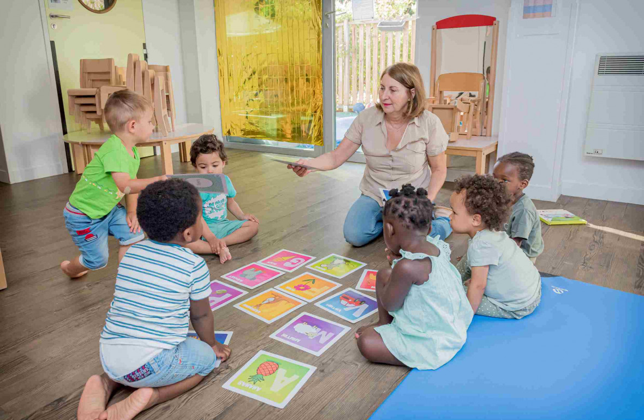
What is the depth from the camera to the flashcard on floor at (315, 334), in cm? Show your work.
Opposite edges: (269, 337), (350, 328)
True span parallel to the image plane: about 31.4 cm
Span in the image = sqrt((350 - 269)^2 + (337 - 328)^2) = 81 px
Focal length: about 480 px
Depth = focal length * true span / span in the image = 480 * 31.4 / 81 = 186.1 cm
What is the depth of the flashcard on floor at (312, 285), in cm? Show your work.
Opposite edges: (275, 287), (341, 284)
True span parallel to the image plane: about 30.8 cm
Span in the image = sqrt((341 - 275)^2 + (287 - 284)^2) = 66 px
Depth = focal length * true span / span in the image = 480 * 30.8 / 66 = 224.0 cm
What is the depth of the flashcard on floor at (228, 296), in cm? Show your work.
Opposite edges: (210, 293), (247, 293)
True span parallel to the image plane: about 16.8 cm
Span in the image = 247 - 210 = 37 px
Depth = focal length * true span / span in the image = 480 * 16.8 / 37 = 217.9 cm
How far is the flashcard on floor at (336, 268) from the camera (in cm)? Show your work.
Opposite edges: (306, 266), (365, 264)
True span parallel to the image plane: about 30.7 cm
Span in the image = sqrt((365 - 306)^2 + (266 - 264)^2) = 59 px
Depth = focal length * true span / span in the image = 480 * 30.7 / 59 = 249.8 cm
